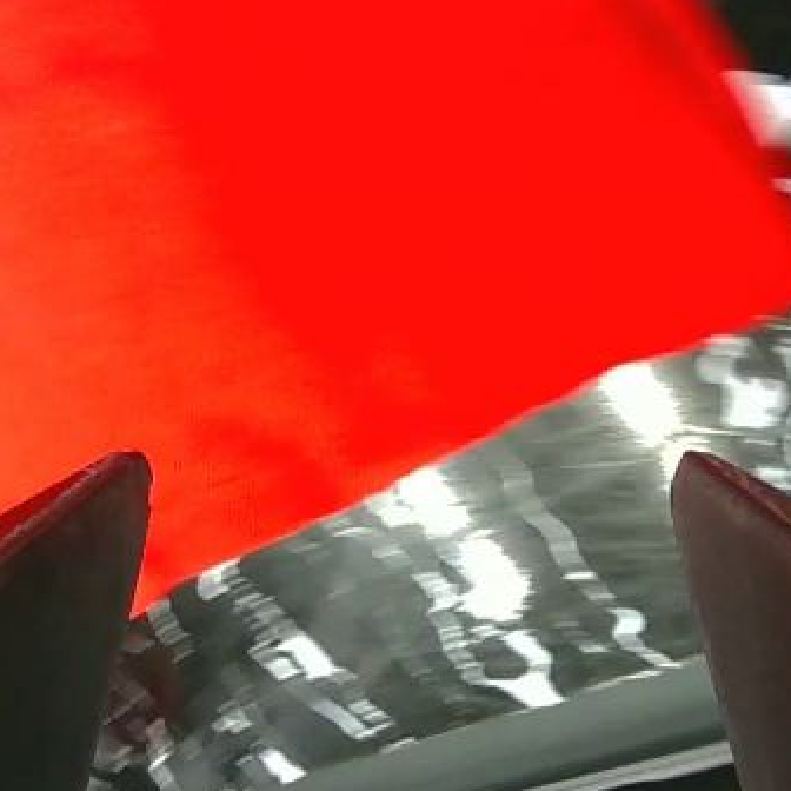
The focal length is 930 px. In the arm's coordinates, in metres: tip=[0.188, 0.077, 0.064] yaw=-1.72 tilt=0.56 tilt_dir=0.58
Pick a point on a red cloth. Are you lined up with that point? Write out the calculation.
Red cloth: at (260, 135)
Going straight down, the gripper lands at: (514, 338)
Gap right in the image ≈ -0.057 m
Gap up in the image ≈ 0.040 m
Image right, in the arm's axes = (cos(yaw), sin(yaw)) = (cos(-1.72), sin(-1.72)) = (-0.149, -0.989)
Image up, in the arm's axes = (-sin(yaw), cos(yaw)) = (0.989, -0.149)
Move = gap right × image right + gap up × image up = -0.057 × (-0.149, -0.989) + 0.040 × (0.989, -0.149) = (0.048, 0.050) m
New position = tip + move = (0.188, 0.077) + (0.048, 0.050) = (0.236, 0.127) m
Distance to move = √(0.048² + 0.050²) = 0.069 m
Lined up (within 0.02 m)? 0.069 ≥ 0.02, so no
